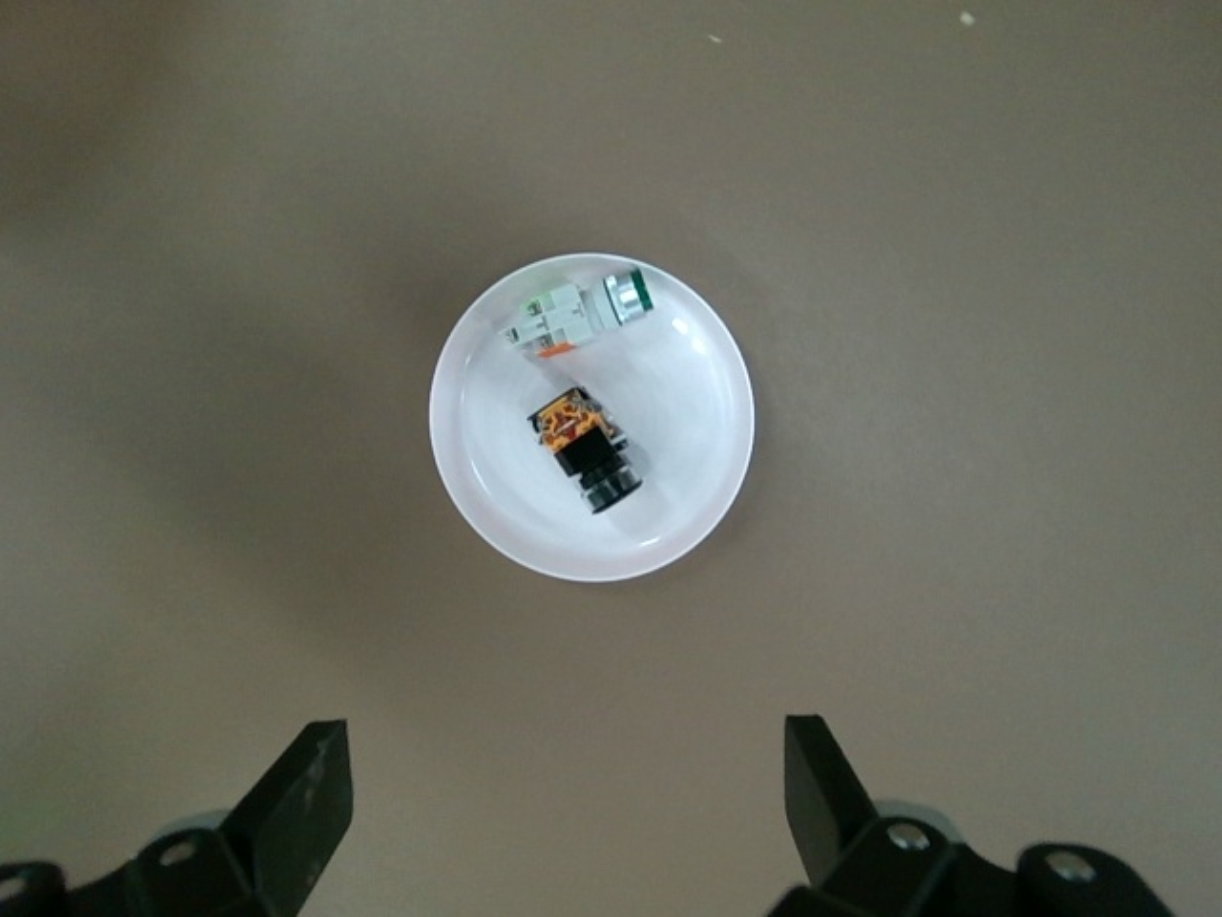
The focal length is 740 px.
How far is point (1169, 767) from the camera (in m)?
0.418
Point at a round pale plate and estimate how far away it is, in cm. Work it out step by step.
Location: (669, 373)
Edge pixels: (591, 255), (591, 579)
Size in pixels = 579 − 255 = 324 px
Actual size ≈ 18.4 cm
Depth = focal length × actual size ÷ size in pixels = 740 × 18.4 ÷ 324 = 42.0 cm
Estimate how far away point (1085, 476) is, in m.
0.400
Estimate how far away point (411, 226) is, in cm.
42.5
